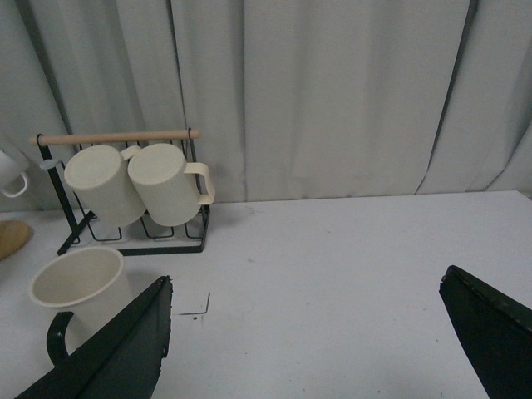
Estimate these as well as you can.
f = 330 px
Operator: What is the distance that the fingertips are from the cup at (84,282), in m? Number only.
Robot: 0.394
